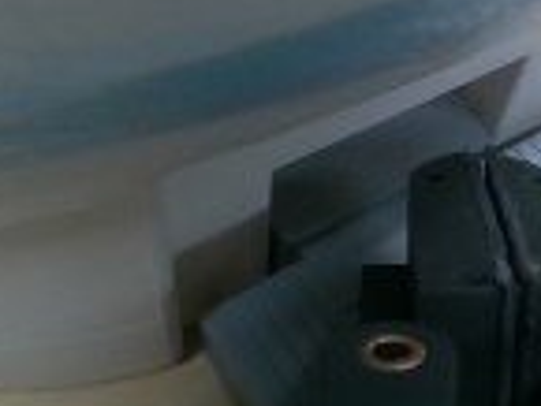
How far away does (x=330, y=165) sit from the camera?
11.2 cm

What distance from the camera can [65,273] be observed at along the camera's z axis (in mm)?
85

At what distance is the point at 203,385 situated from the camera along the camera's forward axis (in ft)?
0.34

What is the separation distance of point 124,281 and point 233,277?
0.87 inches

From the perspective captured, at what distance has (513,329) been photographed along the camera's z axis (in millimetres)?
76

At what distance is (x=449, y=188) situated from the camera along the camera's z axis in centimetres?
9.4

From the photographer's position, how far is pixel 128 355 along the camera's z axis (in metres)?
0.10

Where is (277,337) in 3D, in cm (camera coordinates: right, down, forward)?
(0.1, 1.5, 9.3)

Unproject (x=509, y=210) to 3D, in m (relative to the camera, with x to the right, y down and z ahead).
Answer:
(0.026, 0.001, 0.087)

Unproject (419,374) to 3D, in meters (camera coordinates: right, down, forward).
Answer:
(0.013, 0.014, 0.067)

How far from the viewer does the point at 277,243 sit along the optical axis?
0.338ft

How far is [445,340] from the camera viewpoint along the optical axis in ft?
0.23

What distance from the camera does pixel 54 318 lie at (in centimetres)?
7.9
